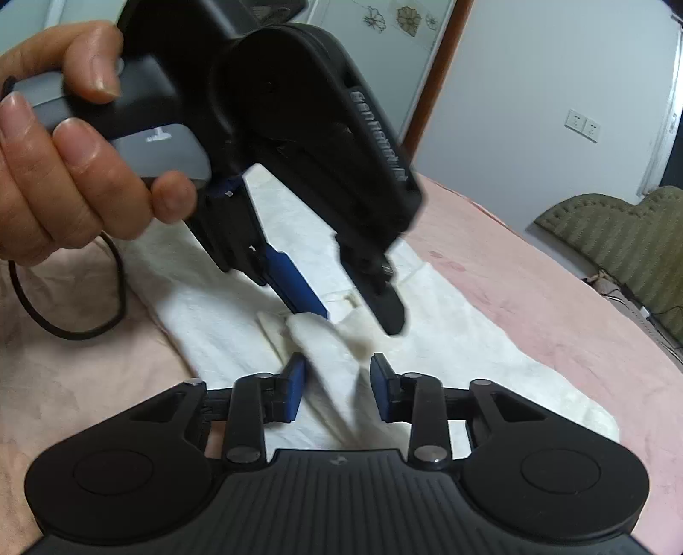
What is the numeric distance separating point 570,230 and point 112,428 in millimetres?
1534

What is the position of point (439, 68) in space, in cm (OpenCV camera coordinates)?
(52.2, -114.8, 132.2)

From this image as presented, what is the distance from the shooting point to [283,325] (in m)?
0.174

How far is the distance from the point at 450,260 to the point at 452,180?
1.318m

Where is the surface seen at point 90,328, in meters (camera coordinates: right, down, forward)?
(-0.148, 0.024, 0.146)

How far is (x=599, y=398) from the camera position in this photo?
0.234m

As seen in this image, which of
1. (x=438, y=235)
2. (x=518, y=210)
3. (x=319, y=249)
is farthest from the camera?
(x=518, y=210)

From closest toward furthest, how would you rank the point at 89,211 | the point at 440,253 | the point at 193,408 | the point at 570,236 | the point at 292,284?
the point at 193,408, the point at 89,211, the point at 292,284, the point at 440,253, the point at 570,236

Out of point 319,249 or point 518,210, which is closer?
point 319,249

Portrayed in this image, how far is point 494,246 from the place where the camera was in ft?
1.663

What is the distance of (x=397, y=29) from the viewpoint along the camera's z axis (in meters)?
1.032

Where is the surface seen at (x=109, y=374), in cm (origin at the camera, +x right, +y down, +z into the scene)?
(-12.1, 4.6, 13.1)

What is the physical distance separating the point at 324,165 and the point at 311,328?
3.08 inches

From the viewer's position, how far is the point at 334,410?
0.132 meters

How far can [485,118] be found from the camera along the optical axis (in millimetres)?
1297

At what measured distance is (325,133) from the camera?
0.107 metres

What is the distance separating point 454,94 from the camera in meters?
1.356

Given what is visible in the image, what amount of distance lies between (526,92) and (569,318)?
1345 millimetres

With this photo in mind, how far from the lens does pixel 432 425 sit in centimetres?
6.9

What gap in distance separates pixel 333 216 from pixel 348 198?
11mm

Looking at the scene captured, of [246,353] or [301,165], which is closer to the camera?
[301,165]

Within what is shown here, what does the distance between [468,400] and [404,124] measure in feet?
5.550

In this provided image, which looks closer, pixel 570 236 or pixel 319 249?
pixel 319 249
